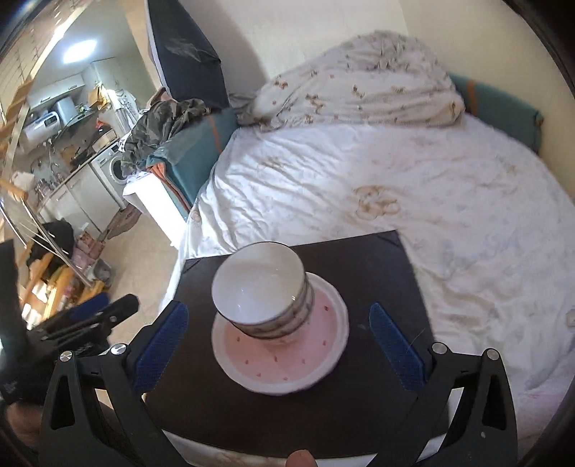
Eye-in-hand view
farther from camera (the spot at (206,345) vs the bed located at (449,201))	The bed located at (449,201).
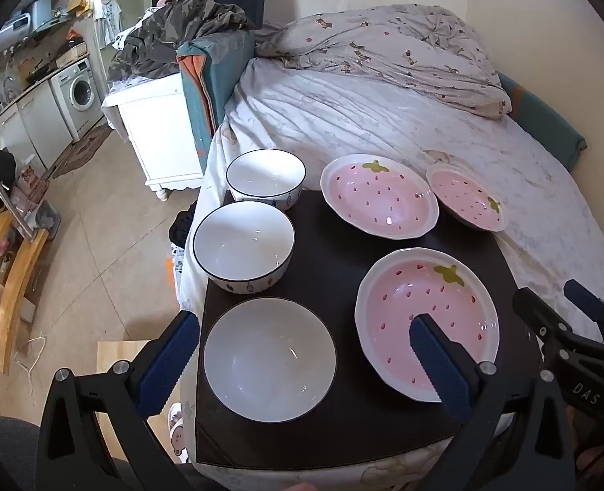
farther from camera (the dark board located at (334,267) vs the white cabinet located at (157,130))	The white cabinet.
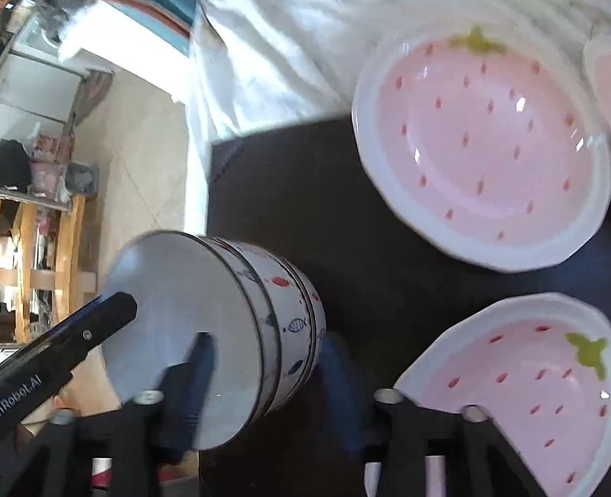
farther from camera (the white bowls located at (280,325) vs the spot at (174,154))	The spot at (174,154).
